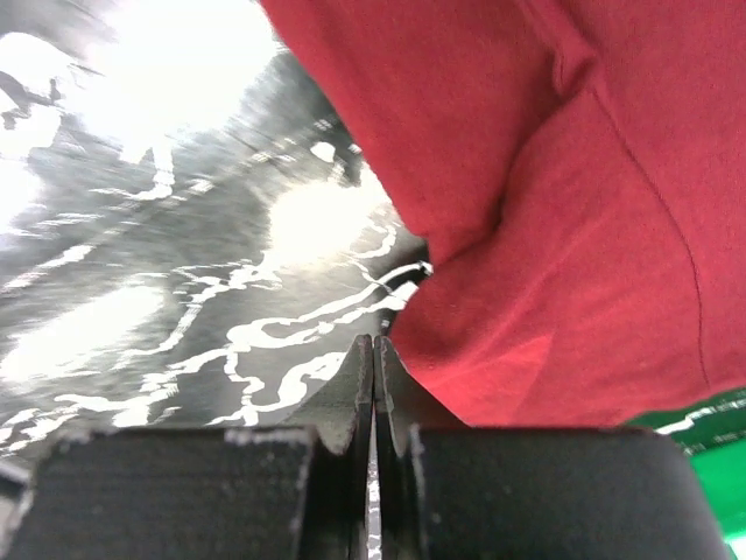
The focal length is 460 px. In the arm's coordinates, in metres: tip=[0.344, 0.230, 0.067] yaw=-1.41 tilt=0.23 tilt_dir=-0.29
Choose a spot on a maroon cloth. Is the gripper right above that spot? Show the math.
Maroon cloth: at (557, 140)
Where the gripper would land: (359, 249)
Error right in the image ≈ 0.067 m
Error up in the image ≈ 0.051 m
Image right, in the arm's axes = (cos(yaw), sin(yaw)) = (cos(-1.41), sin(-1.41)) = (0.160, -0.987)
Image up, in the arm's axes = (-sin(yaw), cos(yaw)) = (0.987, 0.160)
Move = error right * image right + error up * image up = 0.067 * (0.160, -0.987) + 0.051 * (0.987, 0.160) = (0.061, -0.058) m
Target = tip + move = (0.344, 0.230) + (0.061, -0.058) = (0.405, 0.172) m
Distance to move = sqrt(0.061^2 + (-0.058)^2) = 0.084 m
Lined up (within 0.02 m)? 0.084 >= 0.02, so no
